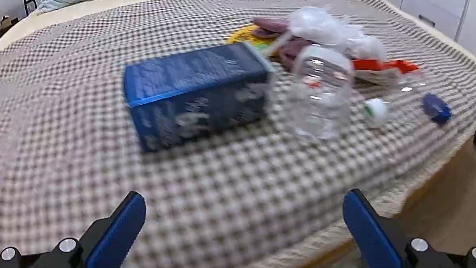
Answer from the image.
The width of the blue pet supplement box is 79mm.
